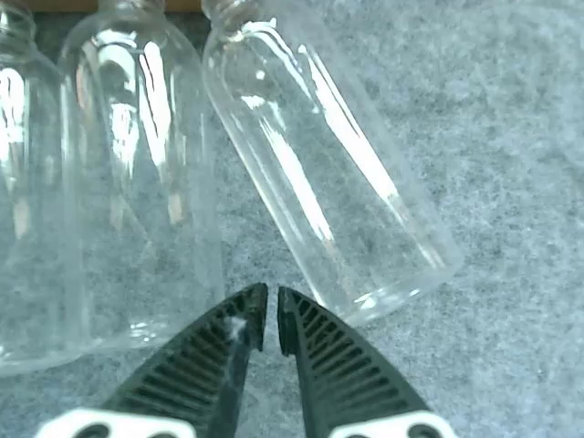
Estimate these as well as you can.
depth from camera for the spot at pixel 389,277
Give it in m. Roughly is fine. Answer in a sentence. Measured from the camera, the spot at pixel 389,277 is 0.14 m away.
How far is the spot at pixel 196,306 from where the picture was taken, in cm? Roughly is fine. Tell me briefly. The depth of the spot at pixel 196,306 is 14 cm.
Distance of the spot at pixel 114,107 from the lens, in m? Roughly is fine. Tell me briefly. The depth of the spot at pixel 114,107 is 0.14 m.
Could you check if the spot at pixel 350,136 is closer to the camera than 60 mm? No.
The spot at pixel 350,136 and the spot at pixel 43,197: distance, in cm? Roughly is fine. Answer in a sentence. A straight line from the spot at pixel 350,136 to the spot at pixel 43,197 would be 11 cm long.
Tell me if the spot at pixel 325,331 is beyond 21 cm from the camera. No.
